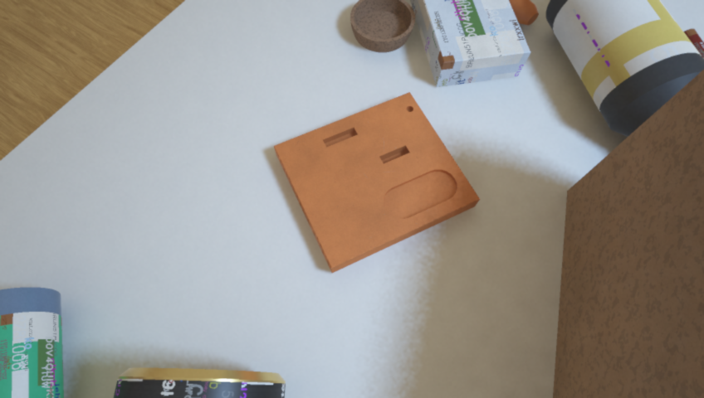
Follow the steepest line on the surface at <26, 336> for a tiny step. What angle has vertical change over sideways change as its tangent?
48°
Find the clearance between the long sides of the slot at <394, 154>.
0.007m
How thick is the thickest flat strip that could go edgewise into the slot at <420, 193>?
0.026m
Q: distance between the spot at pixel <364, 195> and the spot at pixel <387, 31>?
0.169m
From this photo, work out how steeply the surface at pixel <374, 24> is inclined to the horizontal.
0°
